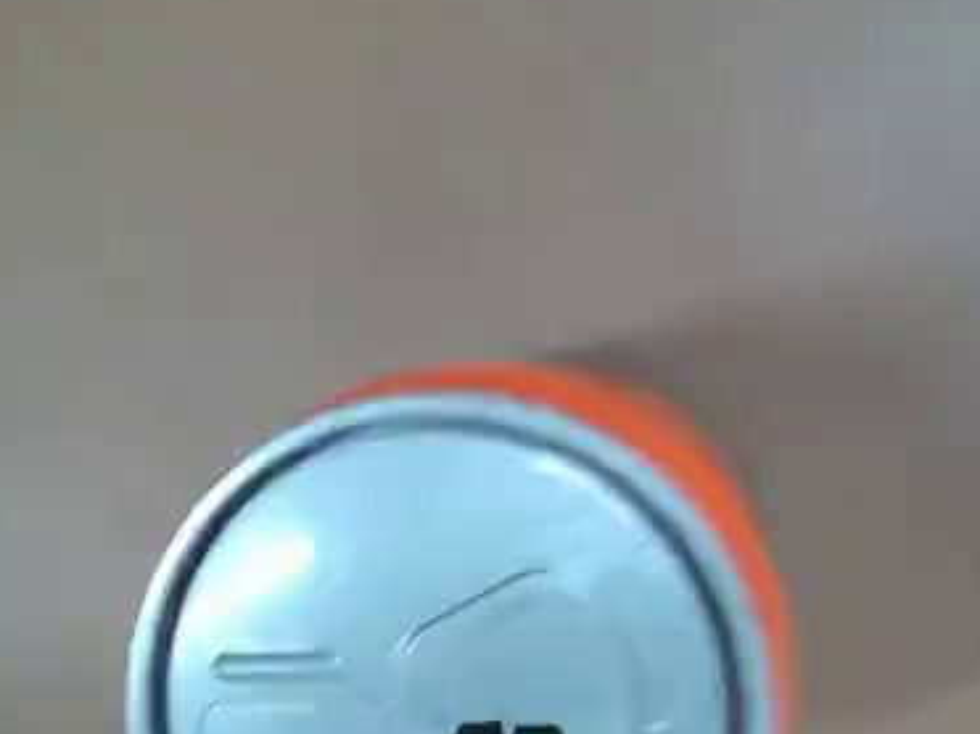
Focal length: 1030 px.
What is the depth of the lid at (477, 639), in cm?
26.3
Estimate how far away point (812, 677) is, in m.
0.444
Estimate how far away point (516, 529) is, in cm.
24.7
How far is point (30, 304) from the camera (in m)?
0.481
